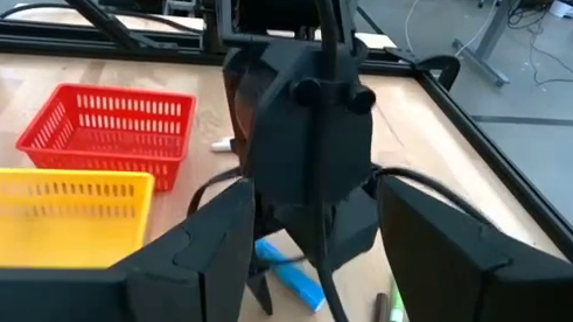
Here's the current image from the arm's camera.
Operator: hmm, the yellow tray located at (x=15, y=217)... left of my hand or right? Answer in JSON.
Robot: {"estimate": "left"}
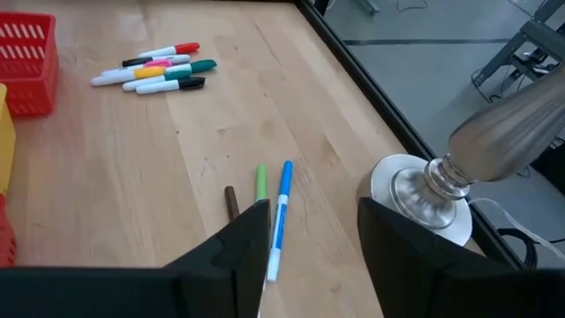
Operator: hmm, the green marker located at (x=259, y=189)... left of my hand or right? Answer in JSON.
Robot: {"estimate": "left"}
